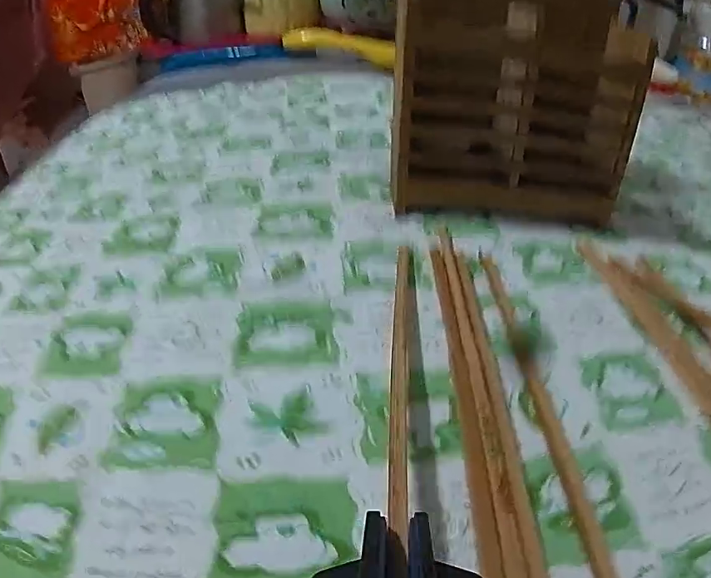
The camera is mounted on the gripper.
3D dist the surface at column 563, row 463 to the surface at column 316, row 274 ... 0.146 m
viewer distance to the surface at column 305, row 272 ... 0.253 m
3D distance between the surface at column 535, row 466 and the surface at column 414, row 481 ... 0.044 m
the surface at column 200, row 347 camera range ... 0.208 m
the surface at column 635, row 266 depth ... 0.277 m
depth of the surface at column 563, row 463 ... 0.160 m
